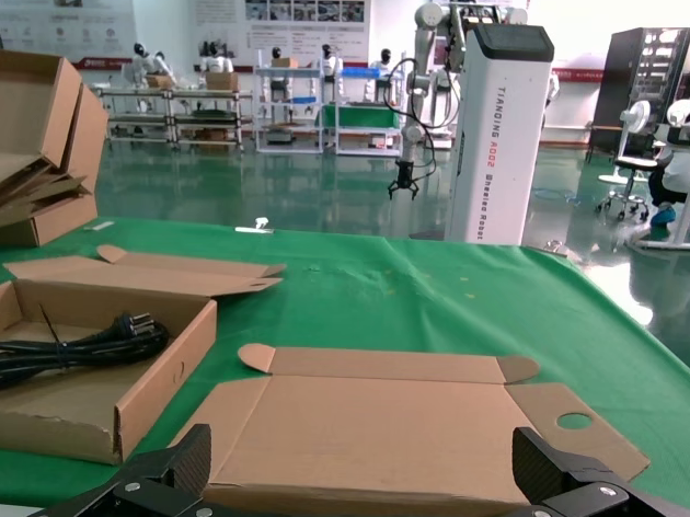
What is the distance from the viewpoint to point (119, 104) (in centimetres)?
497.9

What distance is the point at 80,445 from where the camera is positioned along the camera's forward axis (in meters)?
0.320

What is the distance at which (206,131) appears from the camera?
5.017 m

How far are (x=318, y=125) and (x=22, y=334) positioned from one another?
182.55 inches

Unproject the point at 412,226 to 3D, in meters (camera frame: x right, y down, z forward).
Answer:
(0.488, -0.234, 3.111)

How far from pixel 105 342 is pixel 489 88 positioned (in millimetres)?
1305

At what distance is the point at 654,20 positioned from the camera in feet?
16.501

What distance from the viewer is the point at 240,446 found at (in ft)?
1.046

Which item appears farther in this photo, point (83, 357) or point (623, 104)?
point (623, 104)

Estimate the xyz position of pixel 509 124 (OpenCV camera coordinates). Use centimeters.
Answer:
(53.3, -43.4, 138.0)

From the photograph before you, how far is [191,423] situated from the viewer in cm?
35.3

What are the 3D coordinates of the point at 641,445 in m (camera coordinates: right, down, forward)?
(0.251, 0.158, 0.356)

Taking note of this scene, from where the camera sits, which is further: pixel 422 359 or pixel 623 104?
pixel 623 104

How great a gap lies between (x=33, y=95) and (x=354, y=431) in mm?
764

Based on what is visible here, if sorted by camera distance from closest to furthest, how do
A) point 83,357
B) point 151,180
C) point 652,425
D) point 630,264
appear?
1. point 652,425
2. point 83,357
3. point 630,264
4. point 151,180

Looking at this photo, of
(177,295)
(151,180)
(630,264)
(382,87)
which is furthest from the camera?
(382,87)

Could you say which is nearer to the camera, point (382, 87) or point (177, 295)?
point (177, 295)

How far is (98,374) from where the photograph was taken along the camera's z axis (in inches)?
16.68

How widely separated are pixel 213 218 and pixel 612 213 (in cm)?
326.5

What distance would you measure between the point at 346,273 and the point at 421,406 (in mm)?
304

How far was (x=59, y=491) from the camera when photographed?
0.311 meters

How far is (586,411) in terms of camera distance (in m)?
0.388

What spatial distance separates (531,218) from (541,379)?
10.713 ft
